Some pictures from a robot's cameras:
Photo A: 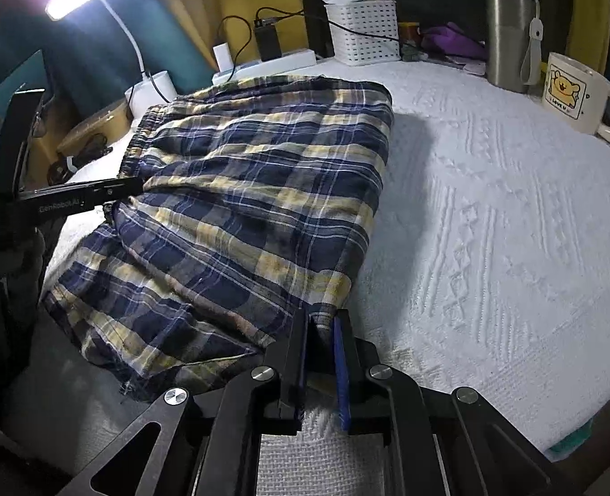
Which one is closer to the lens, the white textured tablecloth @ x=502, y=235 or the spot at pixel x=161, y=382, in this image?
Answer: the spot at pixel x=161, y=382
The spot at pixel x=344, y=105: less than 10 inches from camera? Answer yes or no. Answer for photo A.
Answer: yes
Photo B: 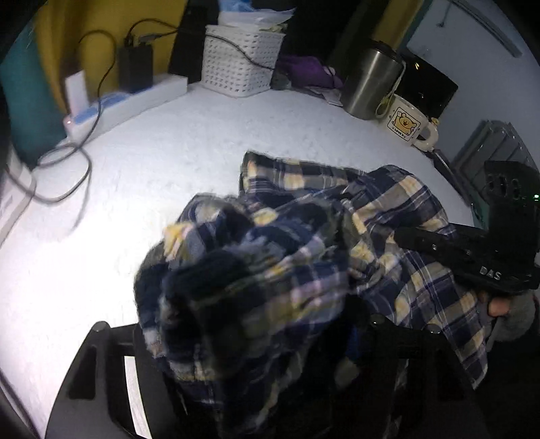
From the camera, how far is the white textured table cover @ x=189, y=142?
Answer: 7.5 inches
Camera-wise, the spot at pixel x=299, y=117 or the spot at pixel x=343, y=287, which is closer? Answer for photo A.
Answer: the spot at pixel x=343, y=287
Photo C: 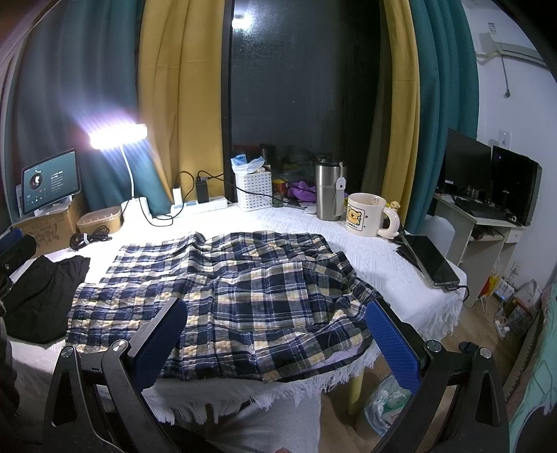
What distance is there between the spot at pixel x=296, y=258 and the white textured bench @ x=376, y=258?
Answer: 6.6 inches
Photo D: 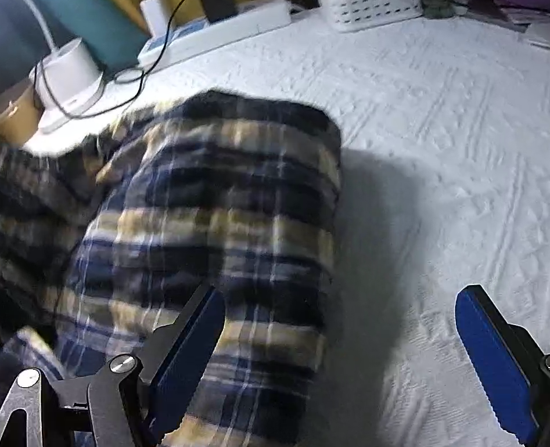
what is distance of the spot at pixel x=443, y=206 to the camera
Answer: 6.5 inches
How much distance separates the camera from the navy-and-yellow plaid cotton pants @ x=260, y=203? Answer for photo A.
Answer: 6.1 inches
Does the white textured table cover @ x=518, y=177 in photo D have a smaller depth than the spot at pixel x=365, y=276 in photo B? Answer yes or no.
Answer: no
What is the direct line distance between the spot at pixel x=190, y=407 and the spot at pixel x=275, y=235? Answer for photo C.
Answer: 14.3 inches
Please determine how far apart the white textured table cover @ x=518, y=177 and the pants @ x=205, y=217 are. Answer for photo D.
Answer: 6.3 inches
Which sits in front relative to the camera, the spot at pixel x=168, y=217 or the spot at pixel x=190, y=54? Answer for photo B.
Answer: the spot at pixel x=168, y=217
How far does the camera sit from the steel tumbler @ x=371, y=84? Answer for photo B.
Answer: 11.2 inches
